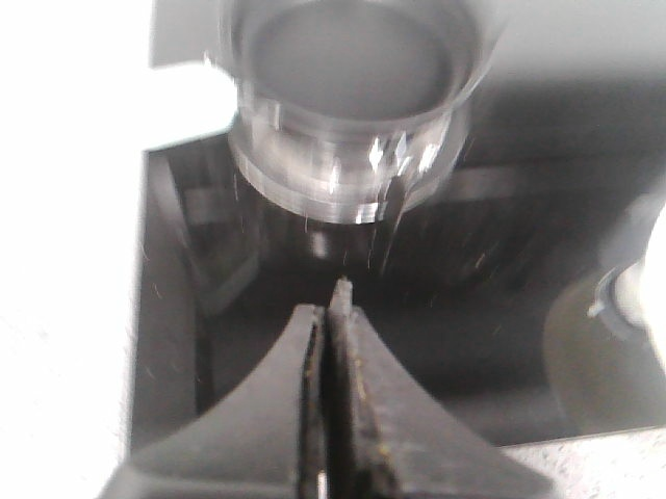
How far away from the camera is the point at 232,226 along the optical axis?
0.356 m

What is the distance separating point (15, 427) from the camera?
0.926 feet

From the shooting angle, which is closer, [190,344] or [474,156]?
[190,344]

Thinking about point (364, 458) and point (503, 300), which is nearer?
point (364, 458)

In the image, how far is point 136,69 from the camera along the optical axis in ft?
1.443

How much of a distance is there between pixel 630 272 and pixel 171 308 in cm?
29.1

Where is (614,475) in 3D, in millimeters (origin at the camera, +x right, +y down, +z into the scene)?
(155, 138, 283)

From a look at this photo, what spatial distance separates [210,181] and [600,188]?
0.290m

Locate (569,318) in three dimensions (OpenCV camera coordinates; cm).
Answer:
(15.2, 5.9, 33.0)

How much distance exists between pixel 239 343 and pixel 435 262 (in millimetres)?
140

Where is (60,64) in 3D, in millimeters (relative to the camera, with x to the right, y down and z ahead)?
(-232, -137, 437)

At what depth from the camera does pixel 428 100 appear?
0.335 m

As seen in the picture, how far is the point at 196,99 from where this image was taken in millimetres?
270

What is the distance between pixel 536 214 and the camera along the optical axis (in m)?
0.371

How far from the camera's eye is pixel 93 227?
1.163 ft

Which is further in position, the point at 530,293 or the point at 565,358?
the point at 530,293

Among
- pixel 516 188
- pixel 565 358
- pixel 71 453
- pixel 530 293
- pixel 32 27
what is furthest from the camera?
pixel 32 27

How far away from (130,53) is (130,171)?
5.19 inches

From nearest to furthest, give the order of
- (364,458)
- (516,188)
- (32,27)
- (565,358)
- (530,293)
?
(364,458)
(565,358)
(530,293)
(516,188)
(32,27)

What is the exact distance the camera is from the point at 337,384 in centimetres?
9.3

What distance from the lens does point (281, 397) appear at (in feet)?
0.237

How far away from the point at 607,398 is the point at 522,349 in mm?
53

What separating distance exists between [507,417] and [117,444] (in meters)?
0.218
